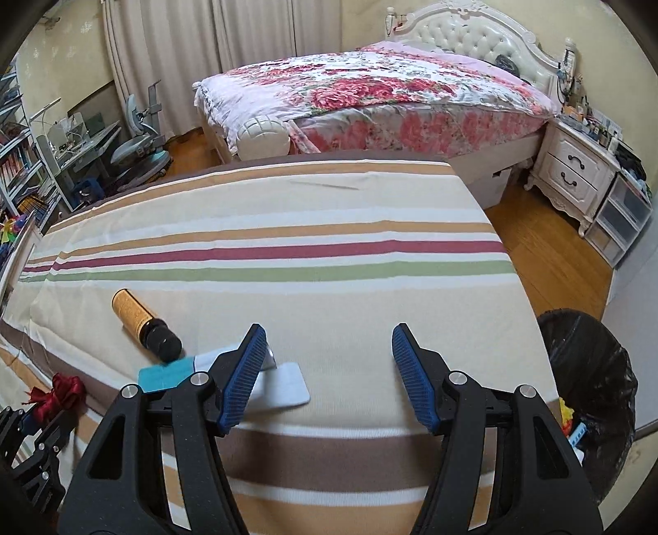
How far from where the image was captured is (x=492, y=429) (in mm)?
90

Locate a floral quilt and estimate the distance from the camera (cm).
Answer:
[370, 95], 47.4 cm

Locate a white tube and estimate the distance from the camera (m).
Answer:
(279, 389), 0.117 m

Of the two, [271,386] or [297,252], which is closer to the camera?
[271,386]

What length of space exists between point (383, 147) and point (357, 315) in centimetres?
50.5

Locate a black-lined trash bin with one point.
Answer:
(588, 395)

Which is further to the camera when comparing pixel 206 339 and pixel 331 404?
pixel 206 339

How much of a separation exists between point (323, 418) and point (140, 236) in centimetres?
24.2

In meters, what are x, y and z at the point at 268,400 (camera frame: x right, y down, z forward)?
(-0.031, 0.068, 0.113)

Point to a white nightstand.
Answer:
(576, 168)

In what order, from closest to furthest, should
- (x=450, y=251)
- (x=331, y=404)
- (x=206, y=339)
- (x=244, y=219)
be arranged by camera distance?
(x=331, y=404) < (x=206, y=339) < (x=450, y=251) < (x=244, y=219)

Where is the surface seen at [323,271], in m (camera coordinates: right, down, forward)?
(-0.004, 0.004, 0.163)

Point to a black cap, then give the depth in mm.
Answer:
(163, 342), 118 mm

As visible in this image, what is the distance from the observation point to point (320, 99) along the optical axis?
433 millimetres

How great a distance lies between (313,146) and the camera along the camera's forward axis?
417 millimetres

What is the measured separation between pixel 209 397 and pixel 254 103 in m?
0.521

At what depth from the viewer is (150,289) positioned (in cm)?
16.3

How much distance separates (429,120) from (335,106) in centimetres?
27.7

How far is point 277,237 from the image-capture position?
7.34 inches

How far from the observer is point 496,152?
823mm

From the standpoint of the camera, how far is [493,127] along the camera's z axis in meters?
0.688

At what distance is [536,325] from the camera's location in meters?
0.122
